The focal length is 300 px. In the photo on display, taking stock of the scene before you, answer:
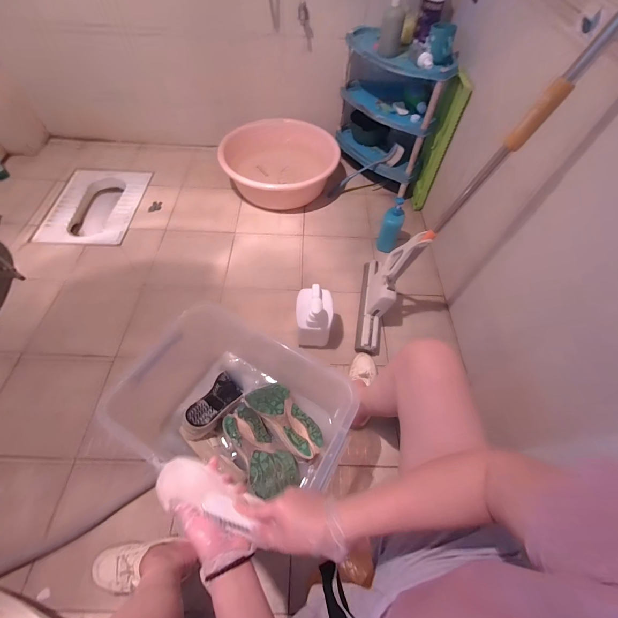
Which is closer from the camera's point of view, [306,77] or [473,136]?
[473,136]

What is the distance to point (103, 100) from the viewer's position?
59.13 inches

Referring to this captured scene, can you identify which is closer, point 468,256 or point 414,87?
point 468,256

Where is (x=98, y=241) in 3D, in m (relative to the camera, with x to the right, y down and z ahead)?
(-0.855, -0.273, 1.228)

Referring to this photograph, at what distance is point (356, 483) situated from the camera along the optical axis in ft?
2.727

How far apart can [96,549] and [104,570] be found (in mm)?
137

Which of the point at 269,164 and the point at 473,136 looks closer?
the point at 473,136

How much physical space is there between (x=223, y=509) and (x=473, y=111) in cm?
131.4

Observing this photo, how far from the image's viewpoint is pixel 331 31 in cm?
121.0

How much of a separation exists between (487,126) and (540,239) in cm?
46.4

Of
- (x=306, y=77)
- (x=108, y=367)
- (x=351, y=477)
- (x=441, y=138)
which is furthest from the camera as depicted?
(x=306, y=77)

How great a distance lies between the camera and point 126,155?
5.362ft

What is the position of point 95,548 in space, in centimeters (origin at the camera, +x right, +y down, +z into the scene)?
(-54.5, 61.1, 77.1)

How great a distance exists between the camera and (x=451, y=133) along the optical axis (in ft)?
3.679

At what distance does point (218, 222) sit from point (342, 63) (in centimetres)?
85.4

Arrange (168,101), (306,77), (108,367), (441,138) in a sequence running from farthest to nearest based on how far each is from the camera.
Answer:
(168,101) > (306,77) > (441,138) > (108,367)

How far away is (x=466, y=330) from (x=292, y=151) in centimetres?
111.4

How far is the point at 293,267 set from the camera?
1.256 meters

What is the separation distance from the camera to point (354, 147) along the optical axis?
5.040 ft

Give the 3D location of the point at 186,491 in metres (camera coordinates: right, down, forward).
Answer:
(-0.190, 0.282, 0.469)

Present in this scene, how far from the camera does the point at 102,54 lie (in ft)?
4.450

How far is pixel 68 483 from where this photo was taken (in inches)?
32.39

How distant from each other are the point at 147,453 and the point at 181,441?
9.94 inches
